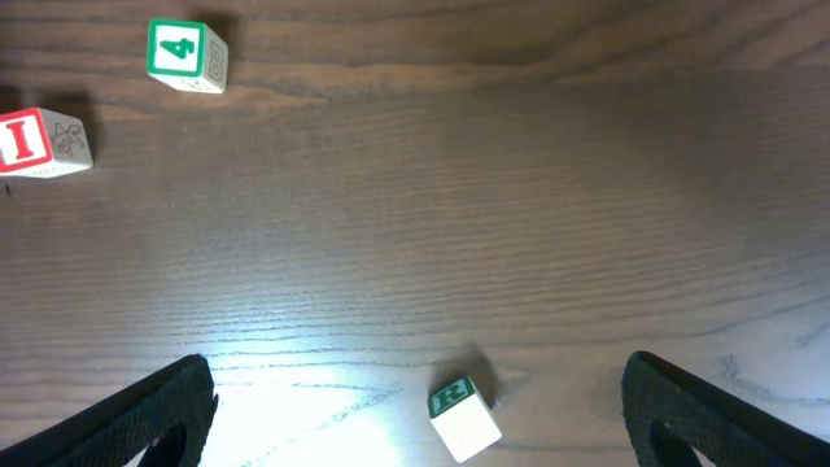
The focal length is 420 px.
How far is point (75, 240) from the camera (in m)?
0.253
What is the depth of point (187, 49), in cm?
22.0
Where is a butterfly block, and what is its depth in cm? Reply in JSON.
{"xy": [44, 144], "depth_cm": 22.0}
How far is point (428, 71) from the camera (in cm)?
25.4
